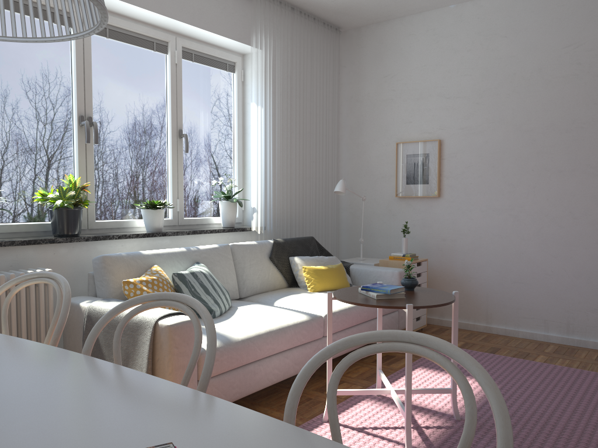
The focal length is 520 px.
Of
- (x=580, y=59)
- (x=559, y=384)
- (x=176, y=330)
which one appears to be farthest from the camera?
(x=580, y=59)

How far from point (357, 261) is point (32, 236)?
2.71m

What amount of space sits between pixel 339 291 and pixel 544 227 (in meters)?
2.37

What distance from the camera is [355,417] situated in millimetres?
2731

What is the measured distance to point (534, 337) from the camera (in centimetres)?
432

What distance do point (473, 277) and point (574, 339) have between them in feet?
3.05

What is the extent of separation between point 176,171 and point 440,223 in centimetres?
242

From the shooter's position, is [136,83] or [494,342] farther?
[494,342]

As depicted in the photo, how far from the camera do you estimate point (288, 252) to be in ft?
13.8

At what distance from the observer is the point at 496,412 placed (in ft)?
2.45

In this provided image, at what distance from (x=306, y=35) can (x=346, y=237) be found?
2023 mm

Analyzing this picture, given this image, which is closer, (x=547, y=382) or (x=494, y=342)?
(x=547, y=382)

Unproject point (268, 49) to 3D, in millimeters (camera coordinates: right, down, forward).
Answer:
(-258, -1546, 4351)

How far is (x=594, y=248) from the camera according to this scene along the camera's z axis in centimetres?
404

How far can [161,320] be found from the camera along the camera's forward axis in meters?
2.40

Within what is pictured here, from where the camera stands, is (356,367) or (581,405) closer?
(581,405)

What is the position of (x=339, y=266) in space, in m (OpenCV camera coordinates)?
(0.32, 0.27, 4.08)

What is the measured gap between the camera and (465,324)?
467cm

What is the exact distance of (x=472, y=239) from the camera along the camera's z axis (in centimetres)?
462

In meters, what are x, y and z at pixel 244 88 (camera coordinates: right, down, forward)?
(-0.48, -1.28, 4.57)

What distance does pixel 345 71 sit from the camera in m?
5.34

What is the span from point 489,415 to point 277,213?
2.45 m

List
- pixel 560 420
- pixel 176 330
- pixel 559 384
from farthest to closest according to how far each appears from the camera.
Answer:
pixel 559 384, pixel 560 420, pixel 176 330
